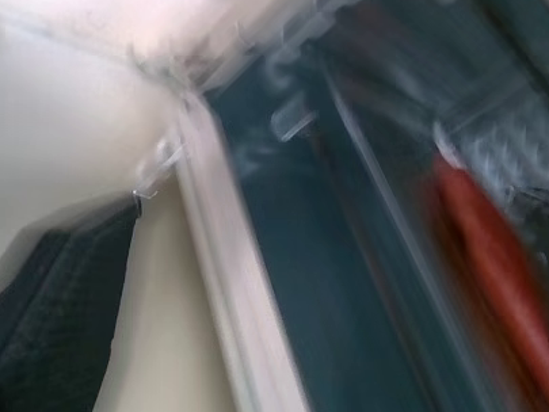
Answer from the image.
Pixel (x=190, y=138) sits 24 cm from the camera.
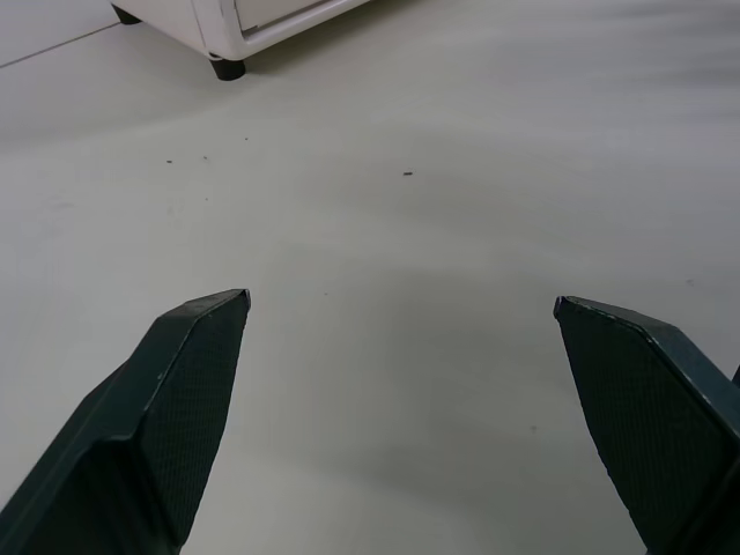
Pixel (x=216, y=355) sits 8 cm from the camera.
